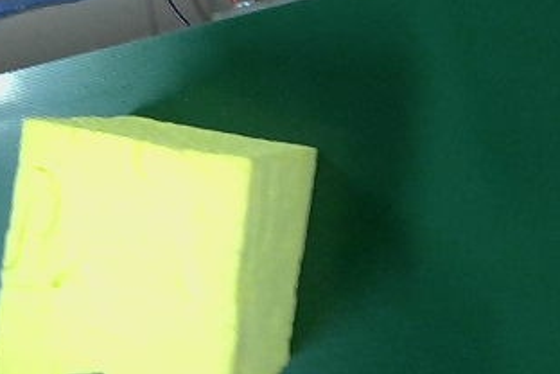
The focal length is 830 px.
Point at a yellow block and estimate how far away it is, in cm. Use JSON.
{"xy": [153, 256], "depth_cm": 18.6}
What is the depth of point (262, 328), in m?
0.21
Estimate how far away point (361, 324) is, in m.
0.23
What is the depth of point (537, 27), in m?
0.23
